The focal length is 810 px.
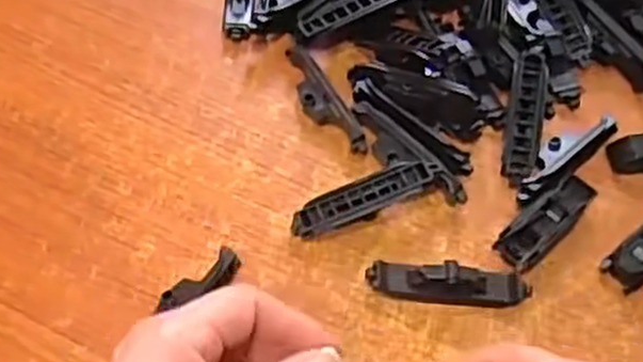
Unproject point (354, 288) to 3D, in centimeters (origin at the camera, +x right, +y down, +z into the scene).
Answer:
(1.7, 5.6, 41.8)

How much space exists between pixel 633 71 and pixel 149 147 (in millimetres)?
290

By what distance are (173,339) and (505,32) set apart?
30.3cm

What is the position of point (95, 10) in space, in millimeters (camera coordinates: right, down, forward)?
(-144, -109, 505)

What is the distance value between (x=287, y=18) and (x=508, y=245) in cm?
19.3

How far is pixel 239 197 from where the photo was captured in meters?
0.442

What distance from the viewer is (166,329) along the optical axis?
29.6 cm

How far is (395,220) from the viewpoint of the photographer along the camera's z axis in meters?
0.441

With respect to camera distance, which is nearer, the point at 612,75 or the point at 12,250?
the point at 12,250

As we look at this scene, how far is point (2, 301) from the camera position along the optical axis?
0.394 metres

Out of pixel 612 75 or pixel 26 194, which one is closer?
pixel 26 194

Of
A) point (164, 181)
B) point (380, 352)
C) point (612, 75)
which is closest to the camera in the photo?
point (380, 352)

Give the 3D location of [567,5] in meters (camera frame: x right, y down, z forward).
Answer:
(0.150, -0.107, 0.511)

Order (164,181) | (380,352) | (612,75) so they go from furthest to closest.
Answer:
(612,75), (164,181), (380,352)

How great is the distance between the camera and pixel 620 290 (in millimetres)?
429

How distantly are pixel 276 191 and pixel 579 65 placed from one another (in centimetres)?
20.3

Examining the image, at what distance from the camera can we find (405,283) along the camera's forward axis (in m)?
0.414

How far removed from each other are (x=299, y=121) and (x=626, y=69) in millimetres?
200

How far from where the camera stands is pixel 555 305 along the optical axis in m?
0.423

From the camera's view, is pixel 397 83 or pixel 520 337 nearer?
pixel 520 337

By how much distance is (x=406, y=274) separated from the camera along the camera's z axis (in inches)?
16.32

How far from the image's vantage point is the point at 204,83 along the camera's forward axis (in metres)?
0.480

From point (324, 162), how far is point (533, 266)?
125mm
